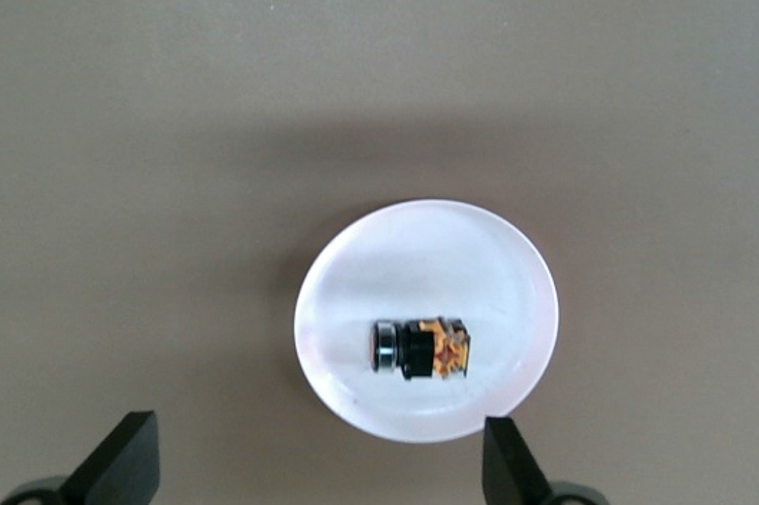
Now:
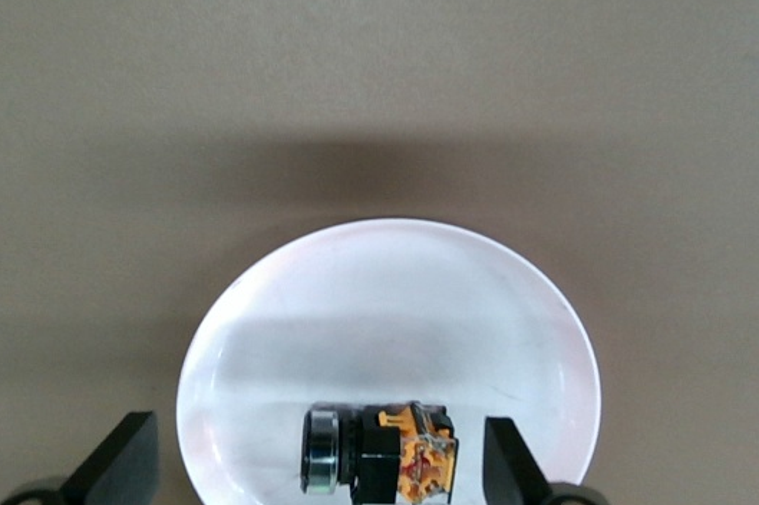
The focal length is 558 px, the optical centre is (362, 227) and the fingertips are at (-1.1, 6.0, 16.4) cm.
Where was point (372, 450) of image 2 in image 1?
[416, 345]
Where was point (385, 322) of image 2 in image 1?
[421, 265]
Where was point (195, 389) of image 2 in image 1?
[303, 314]
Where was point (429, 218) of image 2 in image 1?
[449, 199]
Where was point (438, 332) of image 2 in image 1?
[455, 271]
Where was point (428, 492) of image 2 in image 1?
[451, 370]
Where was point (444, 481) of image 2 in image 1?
[461, 362]
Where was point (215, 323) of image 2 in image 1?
[315, 272]
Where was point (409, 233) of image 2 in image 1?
[437, 208]
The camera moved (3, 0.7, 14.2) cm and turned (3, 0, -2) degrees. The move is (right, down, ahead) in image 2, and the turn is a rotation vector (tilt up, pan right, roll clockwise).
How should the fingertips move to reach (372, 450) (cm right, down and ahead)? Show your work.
Same point in image 1: (416, 345)
Lens distortion: small
Without the rotation = (416, 345) rotated by (-3, 0, 2) degrees = (412, 378)
Parallax in y = 378 - 450 = -72 px
Pixels from centre = 378 - 227 = 151 px
Depth = (focal length * move down - pixels from centre * move ahead) / parallax = (558 * 0.7 - 151 * 14.2) / (-72) = (390.6 - 2144.2) / (-72) = -1753.6 / (-72) = 24.4 cm
Right of the camera = (x - centre x) * depth / focal length = (372 - 362) * 24.4 / 558 = 0.4 cm
Down from the camera = (y - centre y) * depth / focal length = (450 - 227) * 24.4 / 558 = 9.8 cm
From the fingertips = (right, down, depth) - fingertips = (0.4, 9.8, 24.4) - (-1.1, 6.0, 16.4) = (1.5, 3.8, 8.0) cm
Between the fingers? no
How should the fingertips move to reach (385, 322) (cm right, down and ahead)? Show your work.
Same point in image 1: (421, 265)
Lens distortion: small
Without the rotation = (421, 265) rotated by (-3, 0, 2) degrees = (419, 297)
Parallax in x = 419 - 385 = 34 px
Pixels from centre = 419 - 362 = 57 px
Depth = (focal length * move right - pixels from centre * move ahead) / parallax = (558 * 3 - 57 * 14.2) / 34 = (1674 - 809.4) / 34 = 864.6 / 34 = 25.4 cm
Right of the camera = (x - centre x) * depth / focal length = (385 - 362) * 25.4 / 558 = 1.0 cm
Down from the camera = (y - centre y) * depth / focal length = (322 - 227) * 25.4 / 558 = 4.3 cm
From the fingertips = (right, down, depth) - fingertips = (1.0, 4.3, 25.4) - (-1.1, 6.0, 16.4) = (2.1, -1.7, 9.0) cm
Between the fingers? no
